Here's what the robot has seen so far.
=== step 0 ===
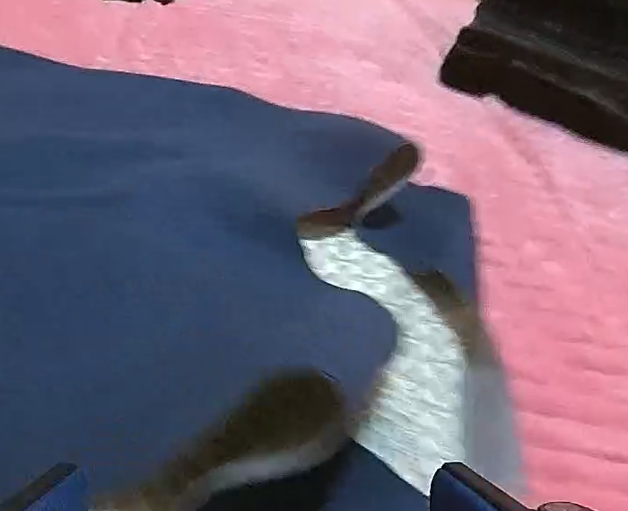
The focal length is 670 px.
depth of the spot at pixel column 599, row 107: 532 millimetres.
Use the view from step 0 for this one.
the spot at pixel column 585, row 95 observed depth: 533 millimetres.
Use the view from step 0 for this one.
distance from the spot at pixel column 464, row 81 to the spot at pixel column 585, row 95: 108 millimetres.
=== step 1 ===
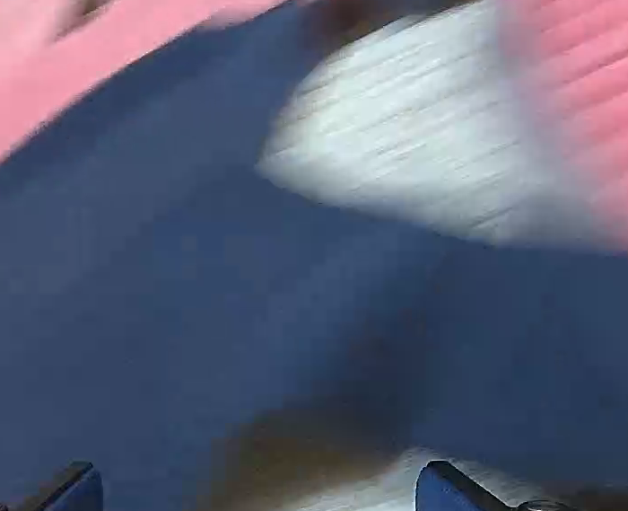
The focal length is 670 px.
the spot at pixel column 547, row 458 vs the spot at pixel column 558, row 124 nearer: The spot at pixel column 547, row 458.
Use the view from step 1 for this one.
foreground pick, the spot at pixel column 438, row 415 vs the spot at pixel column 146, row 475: The spot at pixel column 438, row 415.
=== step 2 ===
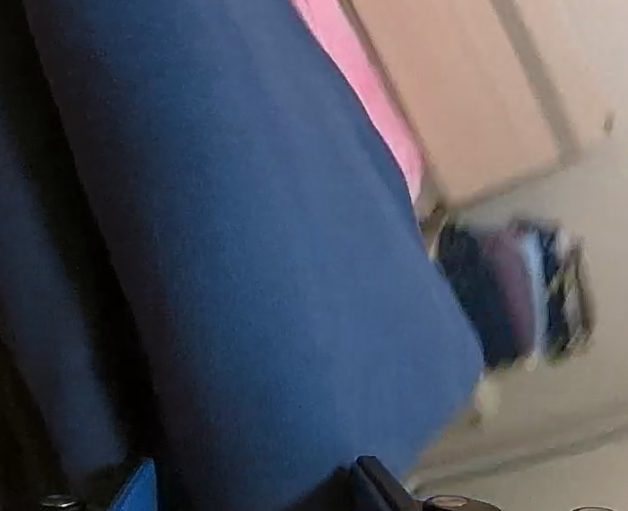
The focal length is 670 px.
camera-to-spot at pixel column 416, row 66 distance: 1397 millimetres.
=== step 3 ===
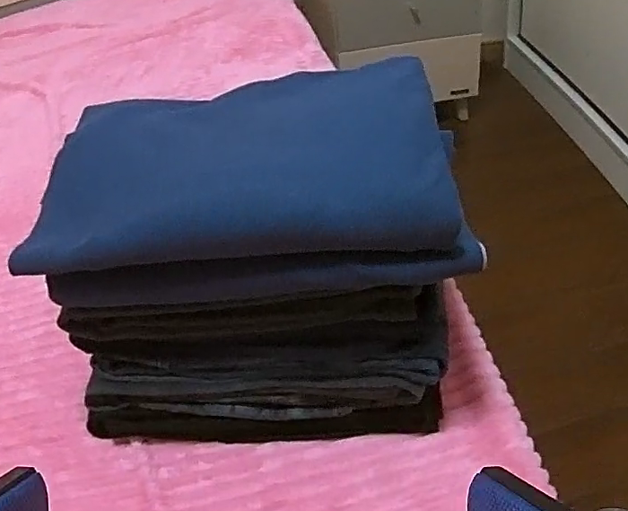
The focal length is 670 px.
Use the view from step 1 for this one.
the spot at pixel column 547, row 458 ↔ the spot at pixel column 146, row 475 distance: 177 millimetres.
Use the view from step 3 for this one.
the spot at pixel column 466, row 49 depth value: 1707 millimetres.
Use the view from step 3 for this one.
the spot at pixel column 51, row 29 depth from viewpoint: 1424 millimetres.
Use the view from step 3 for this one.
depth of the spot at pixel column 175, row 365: 576 millimetres.
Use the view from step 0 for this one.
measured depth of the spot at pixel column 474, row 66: 560 millimetres.
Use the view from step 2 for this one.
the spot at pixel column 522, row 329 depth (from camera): 1397 millimetres.
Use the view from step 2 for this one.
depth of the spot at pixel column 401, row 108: 1414 millimetres.
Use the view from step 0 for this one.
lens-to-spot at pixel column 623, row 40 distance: 506 millimetres.
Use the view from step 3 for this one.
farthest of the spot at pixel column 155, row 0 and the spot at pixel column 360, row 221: The spot at pixel column 155, row 0.
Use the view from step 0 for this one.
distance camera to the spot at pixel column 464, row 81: 567 millimetres.
